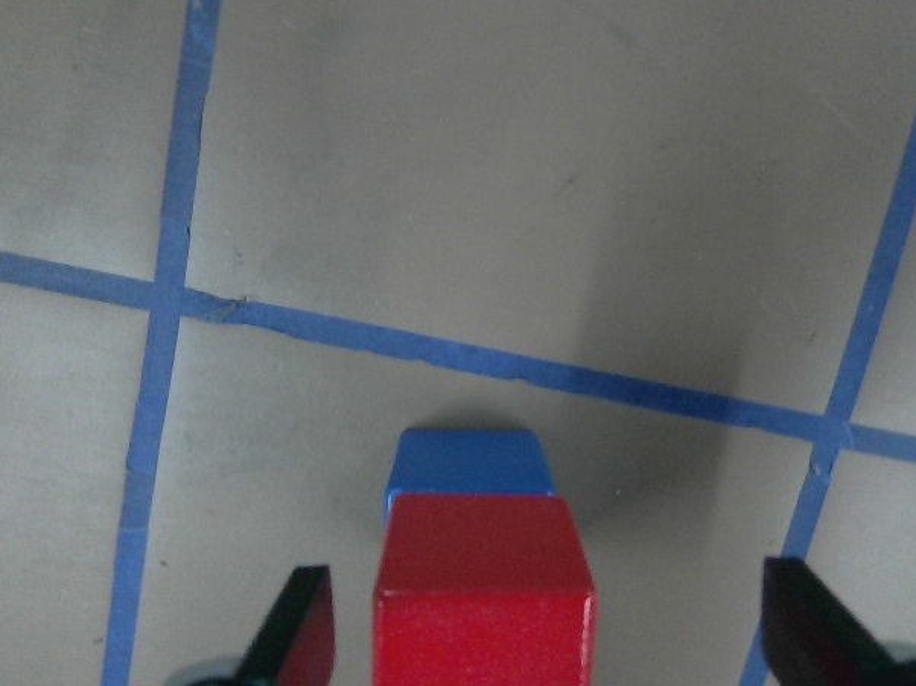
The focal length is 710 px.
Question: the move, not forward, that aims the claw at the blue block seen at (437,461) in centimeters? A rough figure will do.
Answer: 3 centimeters to the left and 1 centimeter up

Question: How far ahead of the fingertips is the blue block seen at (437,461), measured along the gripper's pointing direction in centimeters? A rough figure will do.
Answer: 6 centimeters

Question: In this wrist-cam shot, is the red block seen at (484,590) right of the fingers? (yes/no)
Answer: No

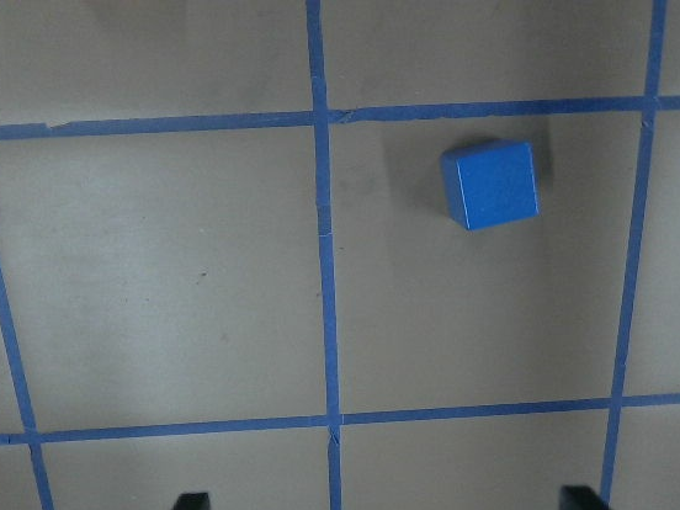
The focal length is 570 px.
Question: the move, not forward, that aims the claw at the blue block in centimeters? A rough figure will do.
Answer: 8 centimeters to the right and 11 centimeters up

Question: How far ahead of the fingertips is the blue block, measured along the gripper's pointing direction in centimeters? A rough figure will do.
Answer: 23 centimeters

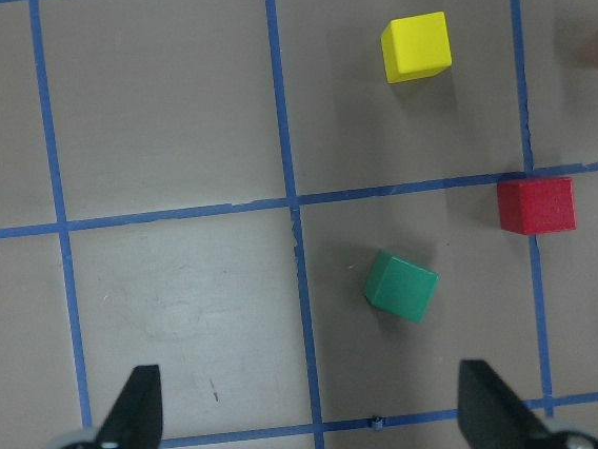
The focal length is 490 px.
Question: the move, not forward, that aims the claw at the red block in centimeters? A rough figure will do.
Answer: 23 centimeters to the right and 2 centimeters up

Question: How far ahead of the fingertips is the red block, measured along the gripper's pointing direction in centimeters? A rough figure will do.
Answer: 29 centimeters

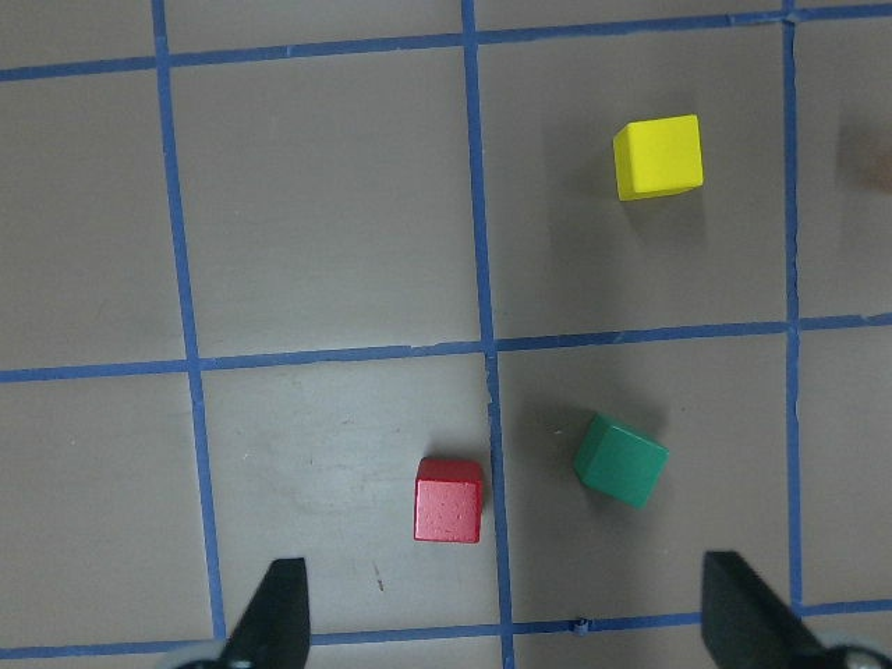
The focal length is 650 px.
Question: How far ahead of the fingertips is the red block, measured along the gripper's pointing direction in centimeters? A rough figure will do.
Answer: 31 centimeters

